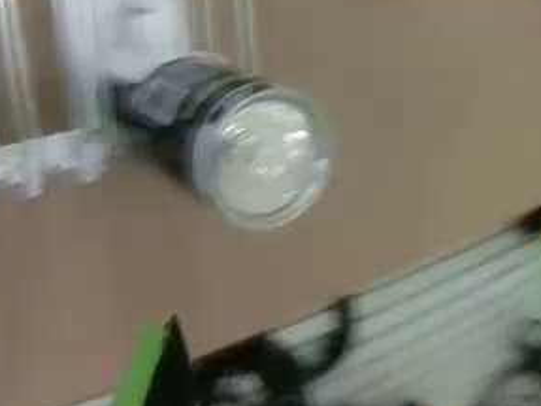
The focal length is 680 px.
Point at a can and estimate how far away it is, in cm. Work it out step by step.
Location: (244, 140)
Opposite edges: (184, 182), (264, 79)
Apparent size = √((264 - 184)² + (182 - 79)²) = 130 px
True size ≈ 4.8 cm
Depth = focal length · true size / apparent size = 680 · 4.8 / 130 = 25.1 cm
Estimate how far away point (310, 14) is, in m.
0.429
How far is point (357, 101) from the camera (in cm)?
46.7
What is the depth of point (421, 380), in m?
0.783
